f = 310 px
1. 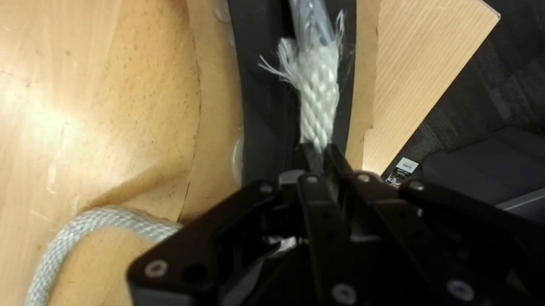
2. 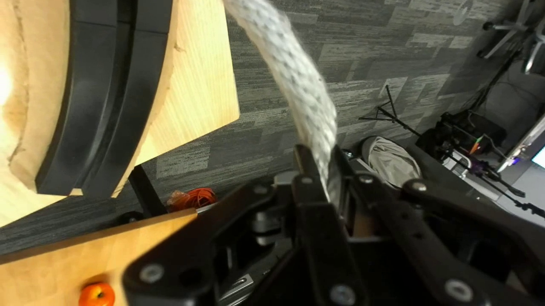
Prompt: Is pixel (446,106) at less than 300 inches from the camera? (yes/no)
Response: yes

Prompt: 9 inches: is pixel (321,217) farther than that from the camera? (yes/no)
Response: no

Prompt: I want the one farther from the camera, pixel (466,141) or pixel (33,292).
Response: When pixel (466,141) and pixel (33,292) are compared by camera distance, the farther is pixel (466,141).

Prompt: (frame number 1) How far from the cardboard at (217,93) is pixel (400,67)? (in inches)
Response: A straight line from pixel (400,67) to the cardboard at (217,93) would be 6.1 inches long.

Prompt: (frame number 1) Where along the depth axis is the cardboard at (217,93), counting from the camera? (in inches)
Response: The distance between the lens and the cardboard at (217,93) is 7.6 inches.

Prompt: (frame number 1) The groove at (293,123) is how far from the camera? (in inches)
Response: The groove at (293,123) sits 7.3 inches from the camera.

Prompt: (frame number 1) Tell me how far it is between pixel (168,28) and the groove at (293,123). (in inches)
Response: The real-world distance between pixel (168,28) and the groove at (293,123) is approximately 4.8 inches.

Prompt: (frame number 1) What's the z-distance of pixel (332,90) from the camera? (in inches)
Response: Measured from the camera, pixel (332,90) is 6.0 inches away.

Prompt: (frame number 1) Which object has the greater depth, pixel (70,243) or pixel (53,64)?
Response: As for pixel (70,243) and pixel (53,64), the farther away is pixel (70,243).

